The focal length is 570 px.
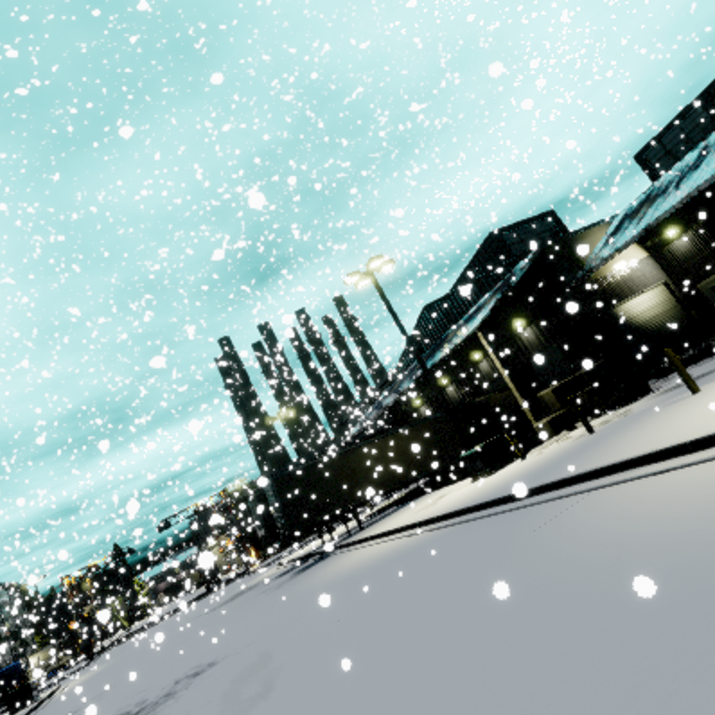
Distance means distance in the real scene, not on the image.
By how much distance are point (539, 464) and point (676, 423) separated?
5.77 meters

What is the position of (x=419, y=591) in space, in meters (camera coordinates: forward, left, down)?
(10.44, -1.03, 3.96)

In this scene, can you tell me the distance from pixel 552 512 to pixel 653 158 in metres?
28.0

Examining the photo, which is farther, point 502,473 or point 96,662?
point 96,662

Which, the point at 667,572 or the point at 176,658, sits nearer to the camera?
the point at 667,572

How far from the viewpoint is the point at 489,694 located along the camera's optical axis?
5.16 metres

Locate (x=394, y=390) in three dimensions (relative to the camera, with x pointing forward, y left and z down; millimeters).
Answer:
(40248, -2432, 2079)

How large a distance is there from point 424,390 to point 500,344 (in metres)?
10.8

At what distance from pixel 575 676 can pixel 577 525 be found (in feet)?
15.6

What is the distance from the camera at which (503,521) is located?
12.8 meters

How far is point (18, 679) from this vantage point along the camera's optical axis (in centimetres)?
6291

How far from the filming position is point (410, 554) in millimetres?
15362

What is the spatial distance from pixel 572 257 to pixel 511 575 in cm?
2371

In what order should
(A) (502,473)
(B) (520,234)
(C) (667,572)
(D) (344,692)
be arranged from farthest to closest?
(B) (520,234) → (A) (502,473) → (D) (344,692) → (C) (667,572)

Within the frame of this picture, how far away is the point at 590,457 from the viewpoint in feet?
43.2

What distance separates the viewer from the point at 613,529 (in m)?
7.92

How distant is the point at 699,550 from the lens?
573 cm

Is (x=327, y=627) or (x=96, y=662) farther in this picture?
(x=96, y=662)

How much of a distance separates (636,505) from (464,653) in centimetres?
359

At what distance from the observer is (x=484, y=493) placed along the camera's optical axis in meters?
17.3

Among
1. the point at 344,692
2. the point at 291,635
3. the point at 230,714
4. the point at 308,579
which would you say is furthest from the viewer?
the point at 308,579

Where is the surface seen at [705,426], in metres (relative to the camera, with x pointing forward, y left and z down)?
(9.74, -5.58, 1.05)

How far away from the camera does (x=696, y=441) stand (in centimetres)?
923
